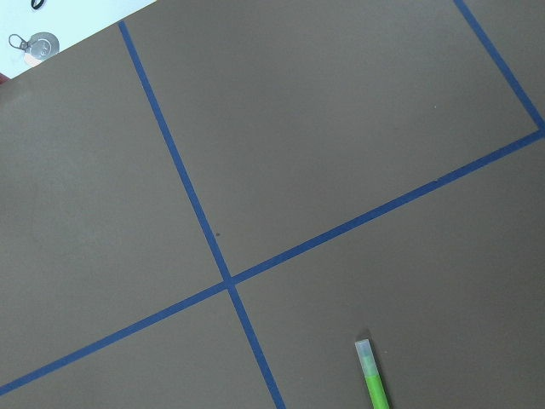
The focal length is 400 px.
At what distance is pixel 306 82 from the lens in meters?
0.500

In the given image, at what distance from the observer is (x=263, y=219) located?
47.8 cm

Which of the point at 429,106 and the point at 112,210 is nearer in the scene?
the point at 429,106

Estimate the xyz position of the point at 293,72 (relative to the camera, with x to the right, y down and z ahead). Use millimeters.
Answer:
(27, -172, 505)

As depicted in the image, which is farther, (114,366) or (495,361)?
(114,366)

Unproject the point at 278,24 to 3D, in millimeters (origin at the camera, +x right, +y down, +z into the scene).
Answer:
(7, -239, 520)

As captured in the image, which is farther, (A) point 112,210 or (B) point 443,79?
(A) point 112,210

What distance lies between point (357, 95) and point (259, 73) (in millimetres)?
129

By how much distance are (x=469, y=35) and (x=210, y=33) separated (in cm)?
32.8

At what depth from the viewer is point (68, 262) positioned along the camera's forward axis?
1.662 ft

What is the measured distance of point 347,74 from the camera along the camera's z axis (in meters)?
0.493

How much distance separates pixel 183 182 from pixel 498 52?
1.358 feet

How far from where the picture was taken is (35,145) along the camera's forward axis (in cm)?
54.4

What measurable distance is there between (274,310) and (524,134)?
1.148 ft

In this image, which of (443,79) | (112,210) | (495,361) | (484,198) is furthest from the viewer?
(112,210)

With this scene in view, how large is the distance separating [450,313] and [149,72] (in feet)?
1.578

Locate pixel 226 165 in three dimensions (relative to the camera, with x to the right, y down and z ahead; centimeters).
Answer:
(-5.9, -5.1, 49.7)

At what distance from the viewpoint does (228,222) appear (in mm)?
484

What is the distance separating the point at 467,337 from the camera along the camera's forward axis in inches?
16.64

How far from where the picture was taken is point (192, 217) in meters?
0.492

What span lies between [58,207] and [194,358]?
0.268m

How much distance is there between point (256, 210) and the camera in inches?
18.97

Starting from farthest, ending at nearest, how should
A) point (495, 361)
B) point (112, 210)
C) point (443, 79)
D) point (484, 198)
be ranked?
1. point (112, 210)
2. point (443, 79)
3. point (484, 198)
4. point (495, 361)
